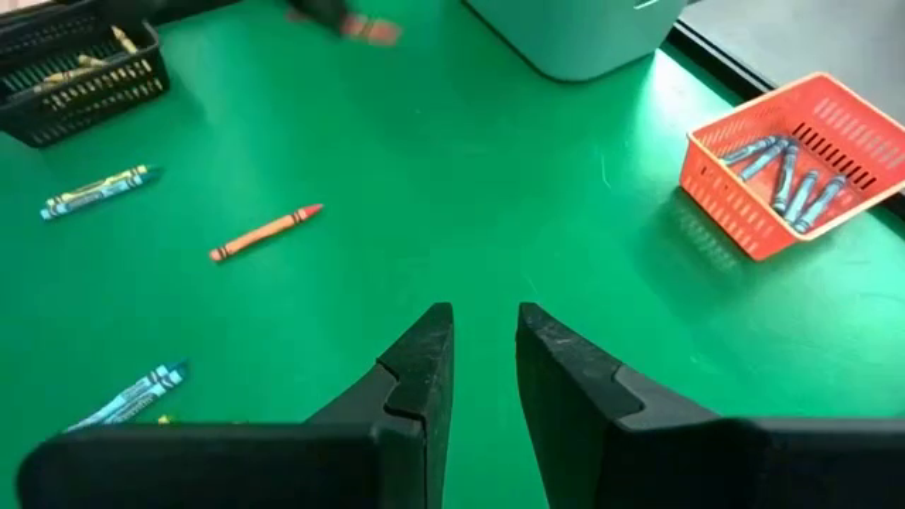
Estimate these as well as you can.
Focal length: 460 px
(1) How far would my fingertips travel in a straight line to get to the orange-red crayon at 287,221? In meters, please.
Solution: 0.295 m
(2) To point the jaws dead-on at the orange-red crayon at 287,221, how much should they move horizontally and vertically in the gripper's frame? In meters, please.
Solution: Left by 0.139 m and down by 0.051 m
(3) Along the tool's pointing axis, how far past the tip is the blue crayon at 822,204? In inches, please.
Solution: 10.2 in
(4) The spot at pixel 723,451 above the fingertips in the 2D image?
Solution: No
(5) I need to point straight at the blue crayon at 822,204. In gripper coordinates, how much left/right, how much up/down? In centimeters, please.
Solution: Right by 28.8 cm and down by 3.7 cm
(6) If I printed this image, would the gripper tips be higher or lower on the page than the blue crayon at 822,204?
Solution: Lower
